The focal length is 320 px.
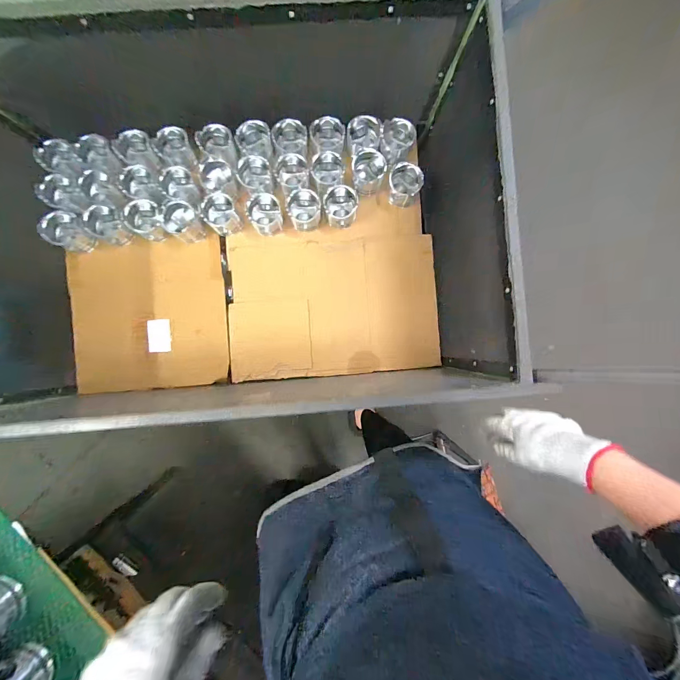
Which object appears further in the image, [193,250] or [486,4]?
[193,250]

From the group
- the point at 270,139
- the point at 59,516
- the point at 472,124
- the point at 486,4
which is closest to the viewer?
the point at 486,4

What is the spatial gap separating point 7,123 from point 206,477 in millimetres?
1142

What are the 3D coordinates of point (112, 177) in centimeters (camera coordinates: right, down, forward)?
(-60.7, -43.4, 84.3)

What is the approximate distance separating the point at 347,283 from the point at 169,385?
1.894 feet

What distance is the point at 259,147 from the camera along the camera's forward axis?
85.6cm

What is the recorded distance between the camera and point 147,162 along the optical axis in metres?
0.847

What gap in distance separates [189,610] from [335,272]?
77.2cm

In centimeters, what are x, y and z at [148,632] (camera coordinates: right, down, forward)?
(-16.0, 24.4, 26.4)

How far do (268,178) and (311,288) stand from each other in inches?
12.50

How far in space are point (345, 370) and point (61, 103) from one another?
0.973 m

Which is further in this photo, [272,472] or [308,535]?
[272,472]

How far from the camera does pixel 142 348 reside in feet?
2.927

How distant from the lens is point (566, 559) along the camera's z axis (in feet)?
2.198

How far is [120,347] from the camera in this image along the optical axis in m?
0.934

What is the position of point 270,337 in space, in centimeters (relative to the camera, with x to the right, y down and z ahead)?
(-20.2, -0.7, 91.3)

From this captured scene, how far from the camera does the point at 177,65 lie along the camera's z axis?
2.809 ft

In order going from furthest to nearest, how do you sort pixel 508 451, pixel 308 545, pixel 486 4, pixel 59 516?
pixel 59 516
pixel 486 4
pixel 308 545
pixel 508 451

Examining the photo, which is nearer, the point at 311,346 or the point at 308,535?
the point at 308,535

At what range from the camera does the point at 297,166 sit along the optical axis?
863 millimetres

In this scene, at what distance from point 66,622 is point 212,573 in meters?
0.573

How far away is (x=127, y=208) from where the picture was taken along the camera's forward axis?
832 mm

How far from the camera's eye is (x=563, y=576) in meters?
0.674
